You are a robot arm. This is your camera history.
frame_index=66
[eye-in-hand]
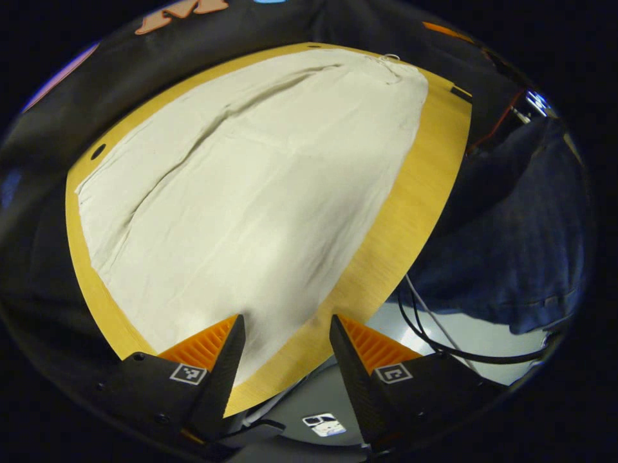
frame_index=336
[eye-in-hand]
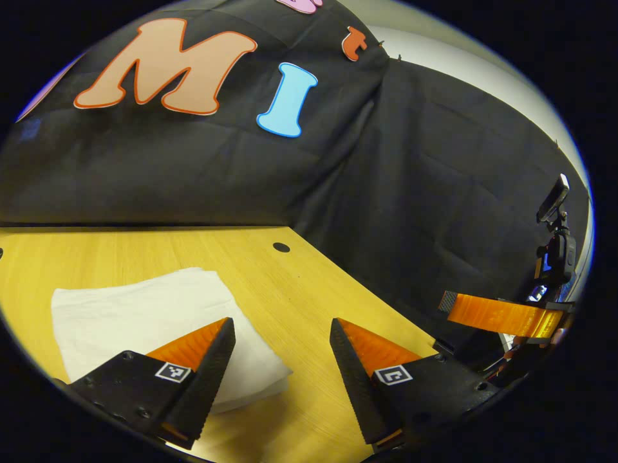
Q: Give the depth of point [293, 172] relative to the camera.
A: 548 mm
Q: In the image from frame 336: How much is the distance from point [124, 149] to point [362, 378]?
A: 483 mm
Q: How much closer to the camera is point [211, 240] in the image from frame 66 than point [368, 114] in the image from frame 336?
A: 493 mm
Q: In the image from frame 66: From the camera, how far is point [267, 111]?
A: 191 mm
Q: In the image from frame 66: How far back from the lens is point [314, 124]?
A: 183 mm
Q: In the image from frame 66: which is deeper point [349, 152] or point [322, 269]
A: Point [349, 152]
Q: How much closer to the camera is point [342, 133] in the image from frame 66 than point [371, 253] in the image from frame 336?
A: 673 mm
